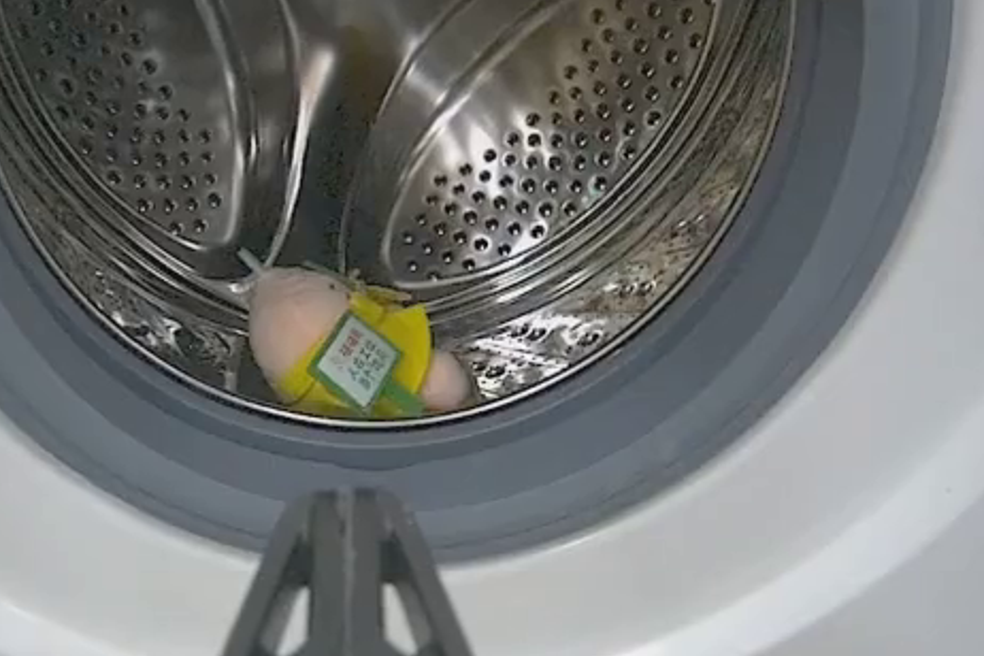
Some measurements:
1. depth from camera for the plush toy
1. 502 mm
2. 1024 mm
1. 502 mm
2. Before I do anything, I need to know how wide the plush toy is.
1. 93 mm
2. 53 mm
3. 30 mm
1. 93 mm
